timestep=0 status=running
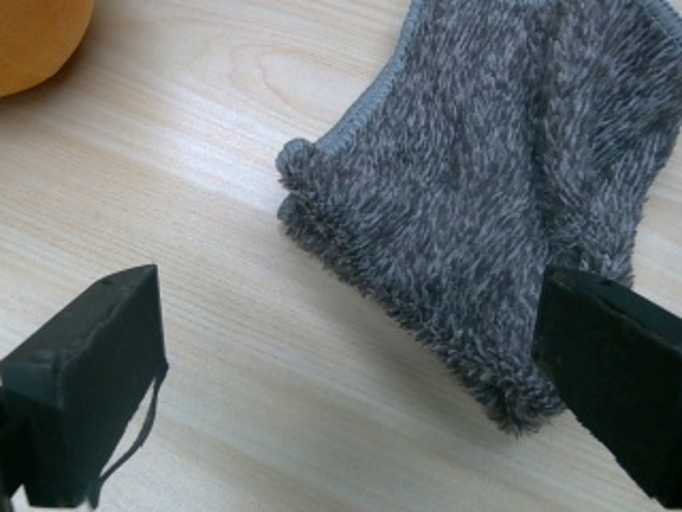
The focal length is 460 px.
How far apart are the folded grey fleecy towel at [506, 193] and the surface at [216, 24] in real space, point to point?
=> Roughly 6.1 in in a straight line.
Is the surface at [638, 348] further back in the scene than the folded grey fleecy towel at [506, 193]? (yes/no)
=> No.
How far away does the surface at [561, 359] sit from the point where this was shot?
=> Estimated at 3.6 in.
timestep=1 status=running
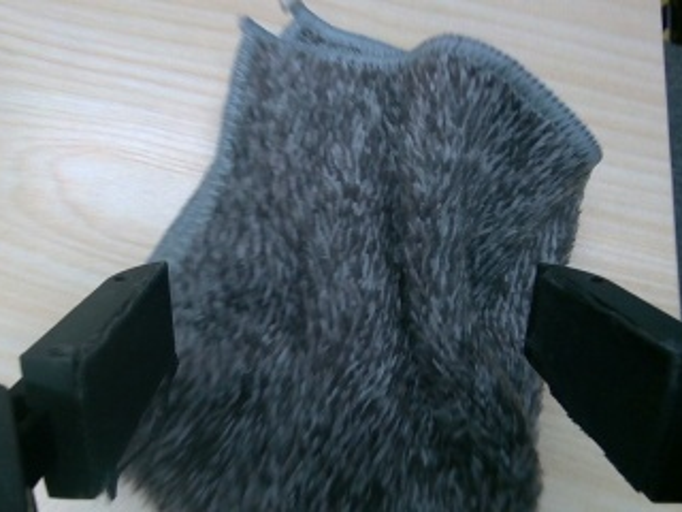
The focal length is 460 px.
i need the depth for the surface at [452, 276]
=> Depth: 4.3 in.
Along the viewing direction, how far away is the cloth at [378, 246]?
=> Approximately 4.8 in.
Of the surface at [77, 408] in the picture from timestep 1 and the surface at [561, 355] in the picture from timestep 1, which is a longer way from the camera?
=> That's the surface at [561, 355] in the picture from timestep 1.
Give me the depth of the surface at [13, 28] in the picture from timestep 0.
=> Somewhere near 6.1 in.
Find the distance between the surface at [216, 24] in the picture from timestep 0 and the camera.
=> 8.4 in, roughly.
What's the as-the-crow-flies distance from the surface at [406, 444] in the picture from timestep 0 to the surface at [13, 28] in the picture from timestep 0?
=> It's about 7.8 in.
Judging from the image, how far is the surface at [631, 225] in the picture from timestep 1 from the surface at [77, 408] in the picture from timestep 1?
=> Roughly 7.0 in.
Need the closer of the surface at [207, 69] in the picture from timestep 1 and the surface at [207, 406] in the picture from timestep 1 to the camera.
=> the surface at [207, 406] in the picture from timestep 1
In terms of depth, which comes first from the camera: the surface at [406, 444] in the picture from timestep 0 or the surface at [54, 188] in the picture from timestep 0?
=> Closer: the surface at [406, 444] in the picture from timestep 0
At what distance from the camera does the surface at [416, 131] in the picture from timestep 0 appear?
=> It's roughly 7.0 in from the lens.
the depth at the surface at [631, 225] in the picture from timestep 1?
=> Roughly 6.7 in.
